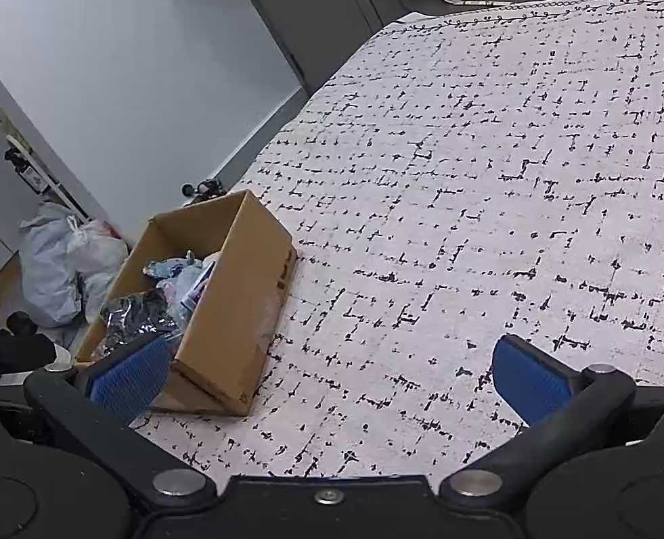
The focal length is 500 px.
Query: Quick check: how far is the surface at (34,65) from the surface at (212,18), in inches? No need to be exact. Write numbers in words.
Result: twenty-six inches
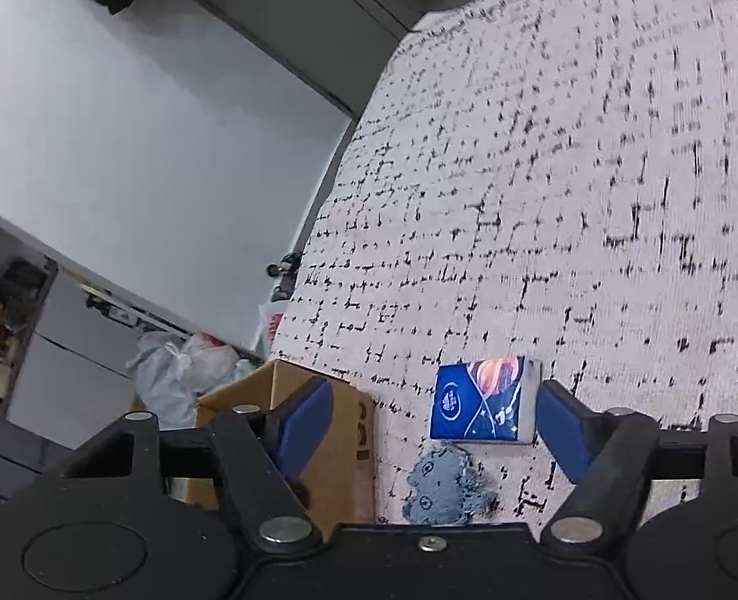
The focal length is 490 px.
Query: Quick check: how far is the surface at (196,17) from the surface at (496,406), in inches? No need to be exact. Write numbers in words.
Result: sixty-three inches
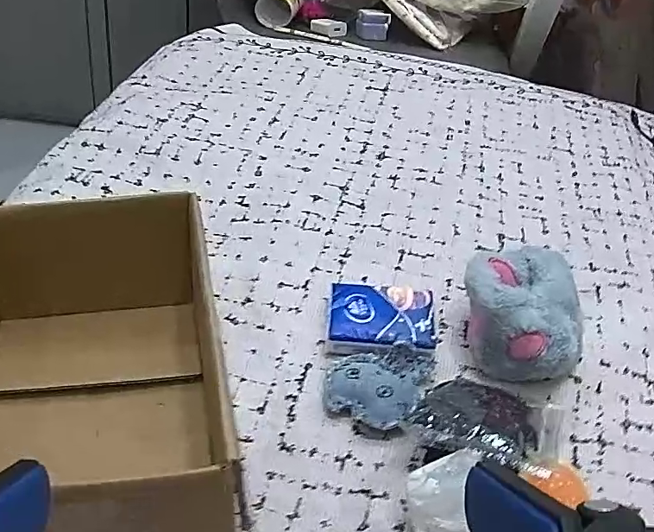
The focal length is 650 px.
Query: Quick check: how far is the surface at (419,215) from the surface at (299,522), in inches? No need to be exact. Write numbers in words.
Result: eleven inches
